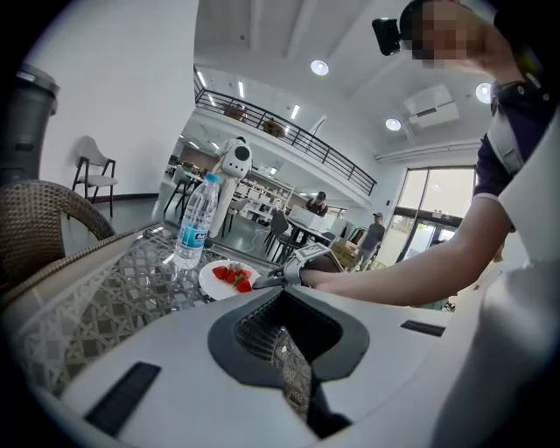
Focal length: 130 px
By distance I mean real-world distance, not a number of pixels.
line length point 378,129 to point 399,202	112 in
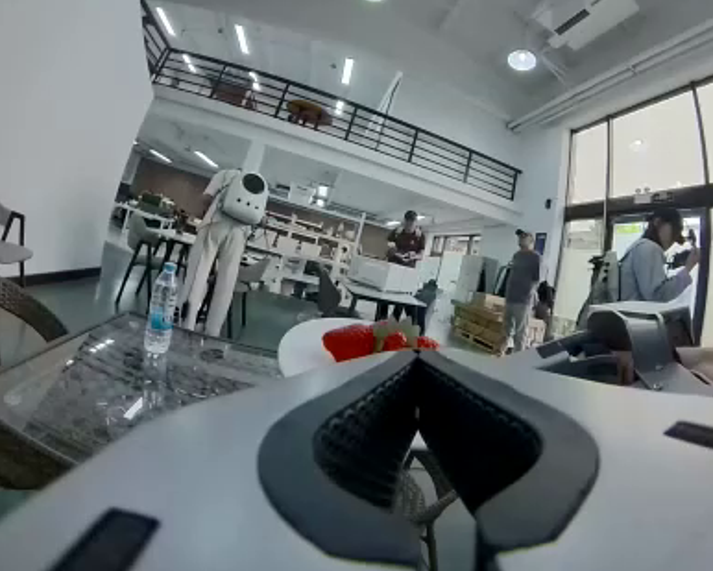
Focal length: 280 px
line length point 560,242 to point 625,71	119 in
